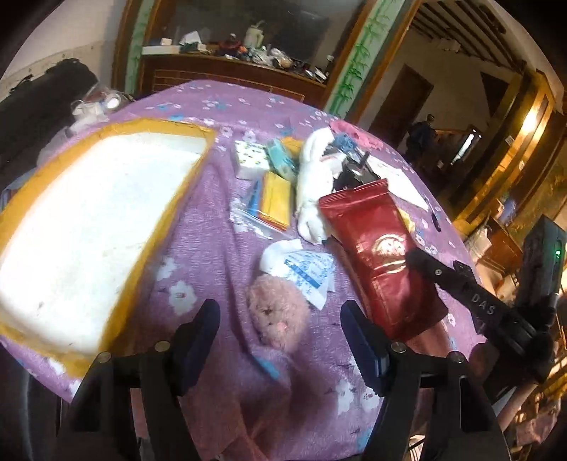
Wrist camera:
What's the actual width across the brown plush? Give it in cm.
Close to 4.8 centimetres.
